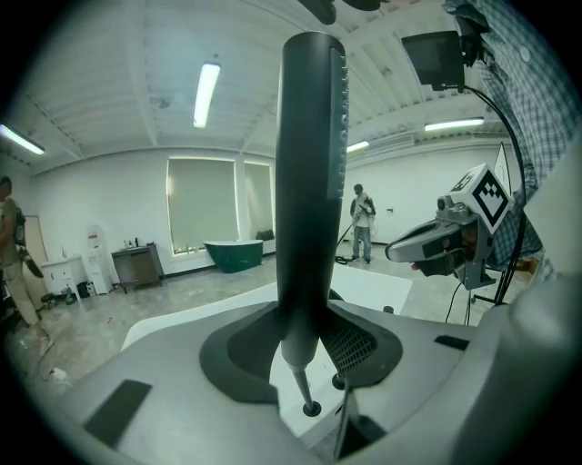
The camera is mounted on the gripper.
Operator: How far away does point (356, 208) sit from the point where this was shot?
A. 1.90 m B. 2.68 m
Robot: B
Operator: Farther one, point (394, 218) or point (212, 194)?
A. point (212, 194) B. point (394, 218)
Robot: B
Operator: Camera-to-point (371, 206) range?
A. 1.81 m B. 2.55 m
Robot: B
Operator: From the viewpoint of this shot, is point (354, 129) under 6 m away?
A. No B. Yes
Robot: B
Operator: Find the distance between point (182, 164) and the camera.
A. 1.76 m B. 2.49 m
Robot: B
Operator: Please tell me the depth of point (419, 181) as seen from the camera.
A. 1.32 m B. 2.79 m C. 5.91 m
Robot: B
